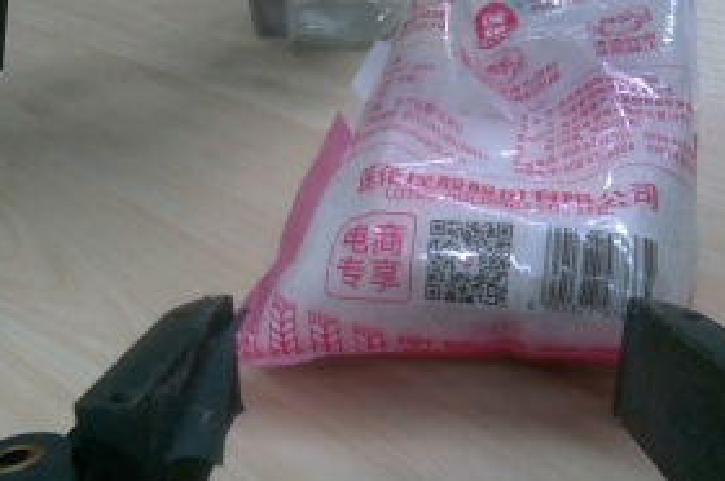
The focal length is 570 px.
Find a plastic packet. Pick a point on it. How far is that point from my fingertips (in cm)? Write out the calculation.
Where the fingertips would meet: pixel (419, 322), depth ≈ 11.2 cm
Plastic packet: pixel (490, 218), depth ≈ 14.5 cm
Ahead = object depth − fingertip depth = 14.5 − 11.2 = 3.3 cm
Right of the fingertips ≈ 2.1 cm
Down from the fingertips ≈ -2.5 cm
Straight-line distance = √(ahead² + right² + down²) = √(3.3² + 2.1² + (-2.5)²) = 4.6 cm
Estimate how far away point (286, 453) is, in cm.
16.2
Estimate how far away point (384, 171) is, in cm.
15.9
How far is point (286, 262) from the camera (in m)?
0.168
